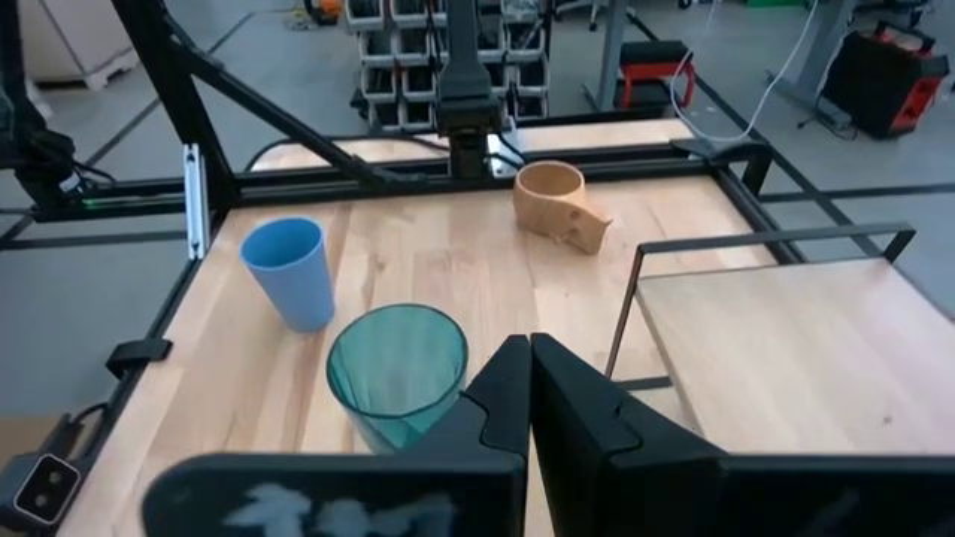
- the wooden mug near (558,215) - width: 12.9 cm
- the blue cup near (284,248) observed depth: 51.4 cm
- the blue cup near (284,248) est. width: 7.0 cm
